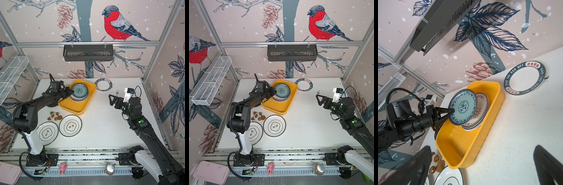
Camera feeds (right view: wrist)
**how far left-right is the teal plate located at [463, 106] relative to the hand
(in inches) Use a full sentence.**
Taken left-right from the claw, the teal plate located at [463, 106] is located 3.2 in left.

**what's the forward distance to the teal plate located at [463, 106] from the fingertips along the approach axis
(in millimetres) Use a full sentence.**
The forward distance from the fingertips along the approach axis to the teal plate located at [463, 106] is 314 mm.

